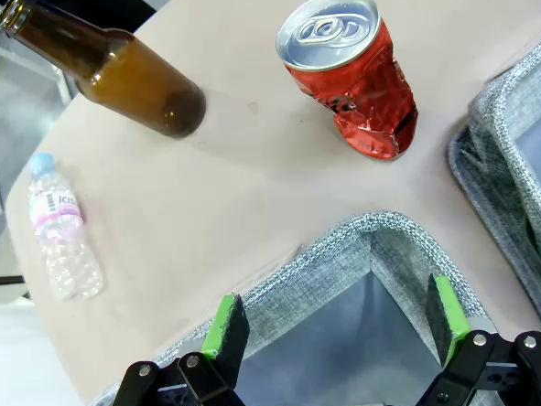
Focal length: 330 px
quick q: the red can at pixel x=352, y=72 farther from cam than the bench at pixel x=239, y=182? (yes/no)
no

quick q: the Bottle bin at pixel x=348, y=240 farther from cam than the point at x=282, y=206? (yes/no)
no

quick q: the point at x=413, y=143 farther from cam than the point at x=337, y=67? (yes/no)
yes

quick q: the point at x=154, y=197 farther from cam than the point at x=100, y=68? (yes/no)
yes

quick q: the point at x=381, y=244 farther from cam than the point at x=158, y=144? (yes/no)
no

Can you estimate how far the red can at pixel x=352, y=72 is from the Bottle bin at pixel x=348, y=240? Report lengths in cm.
Roughly 8.0 centimetres in a straight line.

Estimate the real-world distance between the point at x=337, y=67 and the bench at pixel x=239, y=182. Report lengths in cm.
My estimate is 15.5 centimetres.

What's the spatial distance between the point at x=413, y=143 and the point at x=282, y=206? Report lengths in cm.
About 11.3 centimetres.

